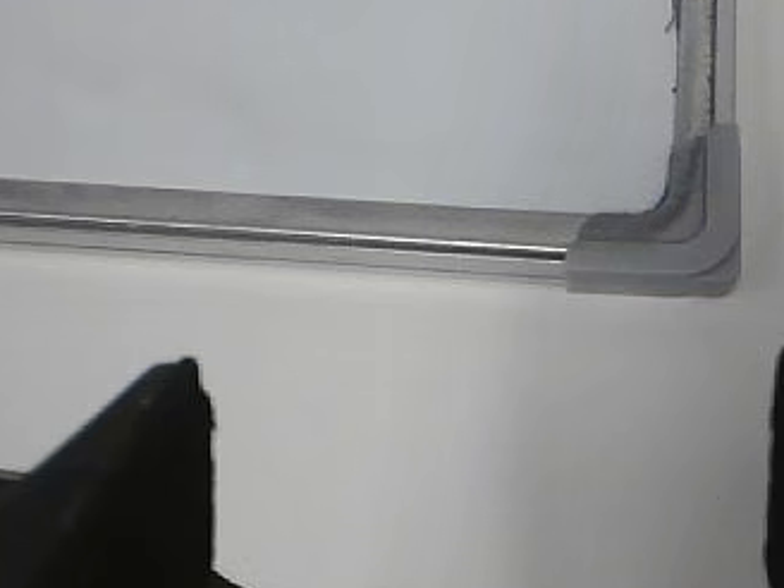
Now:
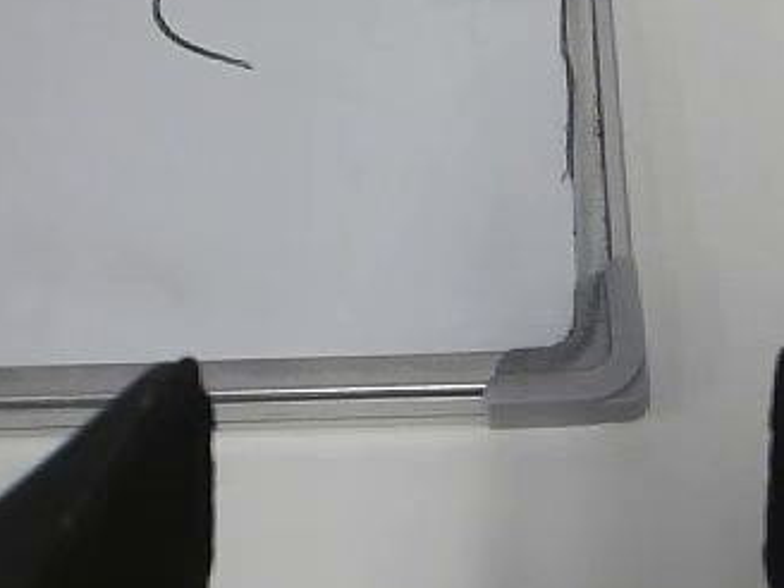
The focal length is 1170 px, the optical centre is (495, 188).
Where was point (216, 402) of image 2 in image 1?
[283, 240]
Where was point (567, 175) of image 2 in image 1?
[672, 25]
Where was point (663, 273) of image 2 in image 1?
[766, 142]
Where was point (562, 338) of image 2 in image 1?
[652, 205]
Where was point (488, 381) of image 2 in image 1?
[569, 245]
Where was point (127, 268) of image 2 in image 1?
[197, 89]
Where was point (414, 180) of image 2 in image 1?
[505, 17]
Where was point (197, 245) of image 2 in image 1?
[270, 69]
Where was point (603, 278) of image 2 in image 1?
[702, 144]
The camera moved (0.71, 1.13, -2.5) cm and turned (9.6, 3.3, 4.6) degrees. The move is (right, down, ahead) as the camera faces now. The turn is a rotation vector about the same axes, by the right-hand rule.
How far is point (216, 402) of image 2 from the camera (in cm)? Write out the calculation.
Match in image 1: (283, 240)
Lens distortion: small
Without the rotation = (283, 240) rotated by (-9.6, -3.3, -4.6) degrees = (220, 462)
Parallax in y = 462 - 402 = 60 px
Pixels from centre = 462 - 188 = 274 px
Depth = (focal length * move down - pixels from centre * move ahead) / parallax = (1170 * 1.13 - 274 * (-2.5)) / 60 = (1322.1 - (-685)) / 60 = 2007.1 / 60 = 33.5 cm
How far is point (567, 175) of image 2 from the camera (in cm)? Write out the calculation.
Match in image 1: (672, 25)
Lens distortion: small
Without the rotation = (672, 25) rotated by (-9.6, -3.3, -4.6) degrees = (597, 212)
Parallax in y = 212 - 175 = 37 px
Pixels from centre = 212 - 188 = 24 px
Depth = (focal length * move down - pixels from centre * move ahead) / parallax = (1170 * 1.13 - 24 * (-2.5)) / 37 = (1322.1 - (-60)) / 37 = 1382.1 / 37 = 37.4 cm
